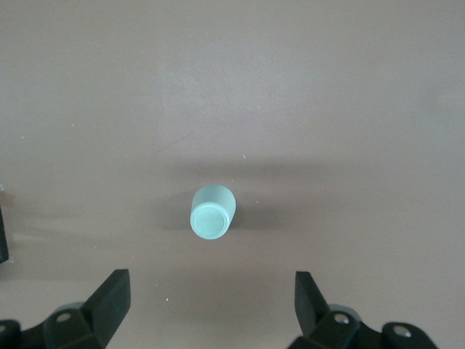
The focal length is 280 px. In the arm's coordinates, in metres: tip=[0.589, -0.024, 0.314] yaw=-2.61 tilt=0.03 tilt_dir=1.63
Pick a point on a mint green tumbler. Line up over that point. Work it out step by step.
Mint green tumbler: pixel (213, 201)
Where the gripper would land: (228, 183)
Gap right in the image ~ -0.021 m
Gap up in the image ~ -0.013 m
Image right, in the arm's axes = (cos(yaw), sin(yaw)) = (cos(-2.61), sin(-2.61)) = (-0.862, -0.507)
Image up, in the arm's axes = (-sin(yaw), cos(yaw)) = (0.507, -0.862)
Move = gap right * image right + gap up * image up = -0.021 * (-0.862, -0.507) + (-0.013) * (0.507, -0.862) = (0.012, 0.022) m
New position = tip + move = (0.589, -0.024) + (0.012, 0.022) = (0.601, -0.002) m
Distance to move = sqrt(0.012**2 + 0.022**2) = 0.025 m
Lined up already (within 0.02 m)? 0.025 >= 0.02, so no
